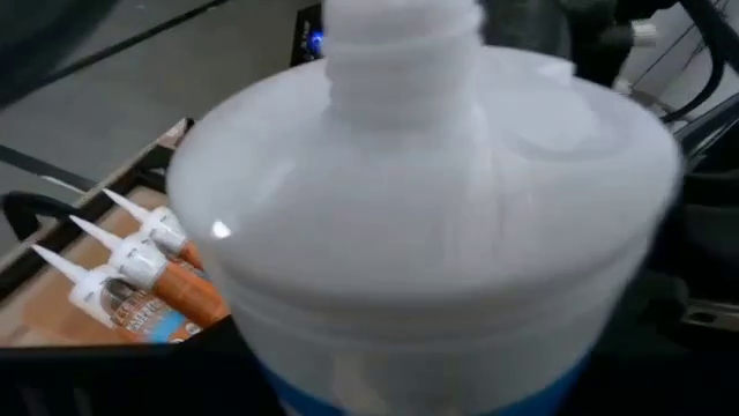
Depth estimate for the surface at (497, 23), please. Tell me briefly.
Somewhere near 0.095 m.
